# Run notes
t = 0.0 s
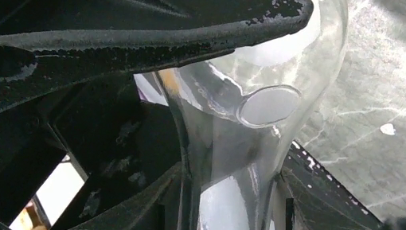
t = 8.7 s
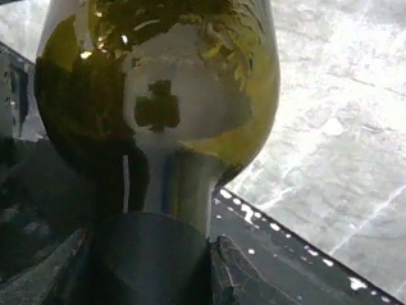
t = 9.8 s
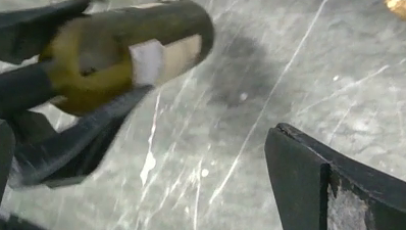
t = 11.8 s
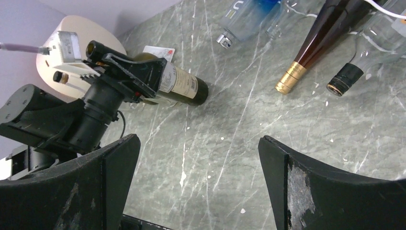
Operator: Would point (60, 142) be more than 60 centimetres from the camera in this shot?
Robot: no
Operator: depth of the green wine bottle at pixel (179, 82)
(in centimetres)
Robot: 44.9 centimetres
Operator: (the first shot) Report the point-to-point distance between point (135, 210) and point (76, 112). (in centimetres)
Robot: 7.4 centimetres
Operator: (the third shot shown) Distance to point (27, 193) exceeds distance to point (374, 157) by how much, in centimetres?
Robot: 25.5 centimetres
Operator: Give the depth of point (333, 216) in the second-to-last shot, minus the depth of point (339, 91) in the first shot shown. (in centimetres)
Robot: -15.0 centimetres
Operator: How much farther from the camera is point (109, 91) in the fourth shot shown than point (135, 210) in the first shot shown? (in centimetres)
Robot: 23.3 centimetres
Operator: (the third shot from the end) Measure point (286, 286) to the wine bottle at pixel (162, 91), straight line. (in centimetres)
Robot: 24.2 centimetres
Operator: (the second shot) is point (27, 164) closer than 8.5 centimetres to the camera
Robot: no
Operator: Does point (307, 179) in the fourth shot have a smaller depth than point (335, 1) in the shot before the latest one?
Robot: yes
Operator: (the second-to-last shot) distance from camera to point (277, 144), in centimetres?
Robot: 14.2 centimetres
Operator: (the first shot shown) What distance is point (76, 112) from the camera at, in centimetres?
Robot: 15.1 centimetres
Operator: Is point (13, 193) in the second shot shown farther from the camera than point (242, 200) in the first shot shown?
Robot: yes
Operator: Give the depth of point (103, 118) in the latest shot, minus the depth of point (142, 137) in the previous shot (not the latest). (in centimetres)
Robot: -23.7 centimetres
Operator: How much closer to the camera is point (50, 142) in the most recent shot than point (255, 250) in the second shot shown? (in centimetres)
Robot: 8.4 centimetres
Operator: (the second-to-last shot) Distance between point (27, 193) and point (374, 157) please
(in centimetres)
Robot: 49.4 centimetres
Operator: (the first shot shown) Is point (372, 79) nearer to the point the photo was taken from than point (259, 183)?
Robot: no
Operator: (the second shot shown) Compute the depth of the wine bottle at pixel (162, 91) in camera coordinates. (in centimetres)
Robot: 13.7 centimetres
